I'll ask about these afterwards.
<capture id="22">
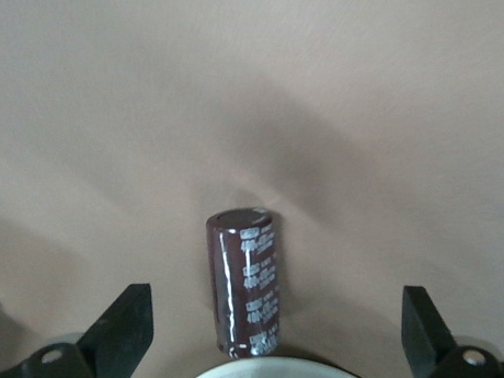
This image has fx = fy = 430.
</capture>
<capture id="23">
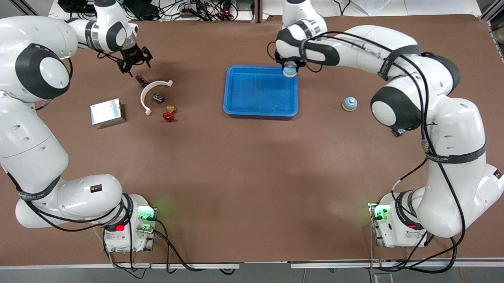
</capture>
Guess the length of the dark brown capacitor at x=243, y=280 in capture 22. About 6.5cm.
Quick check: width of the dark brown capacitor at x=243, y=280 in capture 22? 2.9cm wide.
